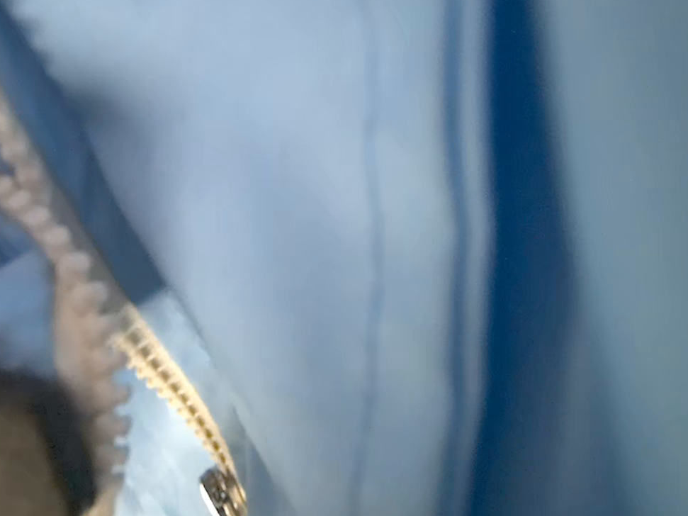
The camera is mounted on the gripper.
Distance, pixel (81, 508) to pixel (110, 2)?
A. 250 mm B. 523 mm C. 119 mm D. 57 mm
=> D
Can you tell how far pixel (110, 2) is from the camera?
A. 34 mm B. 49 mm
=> B
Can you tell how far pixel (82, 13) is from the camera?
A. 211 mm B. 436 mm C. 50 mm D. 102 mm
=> C
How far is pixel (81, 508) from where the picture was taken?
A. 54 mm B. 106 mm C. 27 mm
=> A
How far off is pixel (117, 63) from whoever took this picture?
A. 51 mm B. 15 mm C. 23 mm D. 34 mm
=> A
